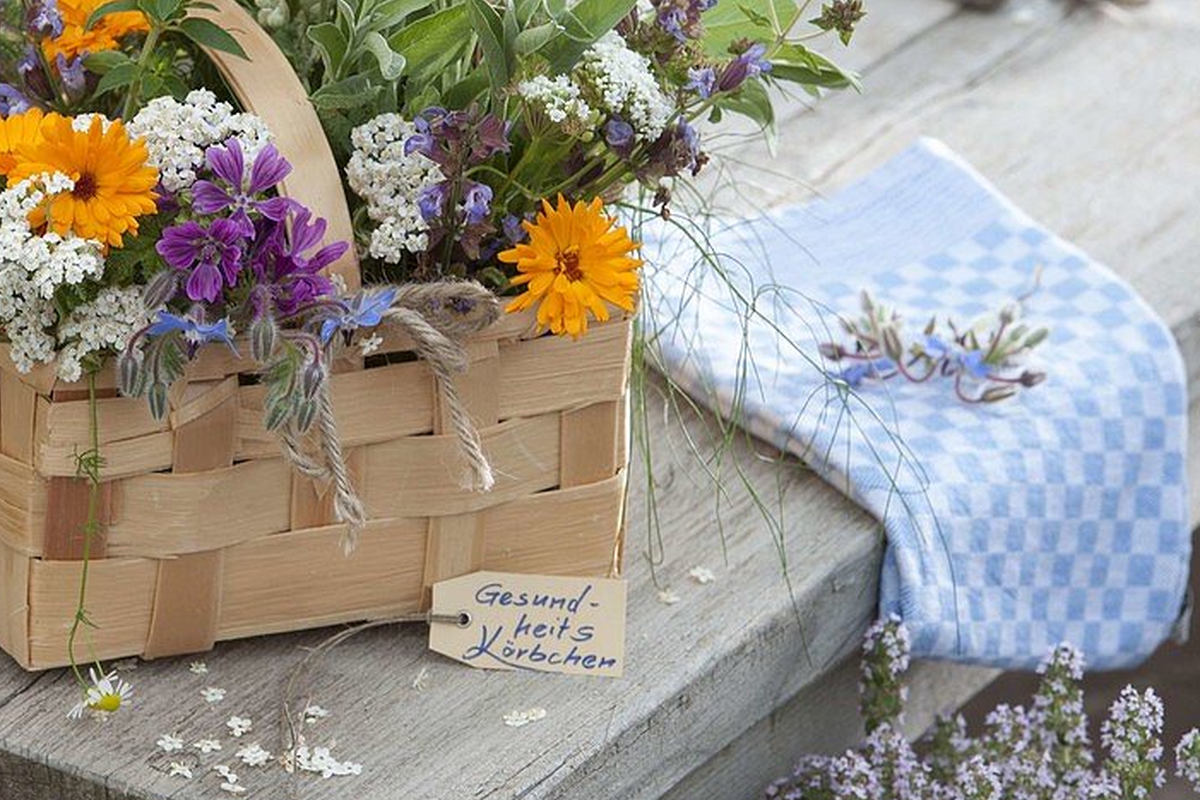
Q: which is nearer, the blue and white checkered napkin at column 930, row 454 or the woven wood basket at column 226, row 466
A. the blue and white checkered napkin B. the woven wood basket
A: B
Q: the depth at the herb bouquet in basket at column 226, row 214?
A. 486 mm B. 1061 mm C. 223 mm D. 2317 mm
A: B
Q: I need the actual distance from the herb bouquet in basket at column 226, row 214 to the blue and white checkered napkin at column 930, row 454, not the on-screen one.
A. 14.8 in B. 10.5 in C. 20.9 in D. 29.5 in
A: A
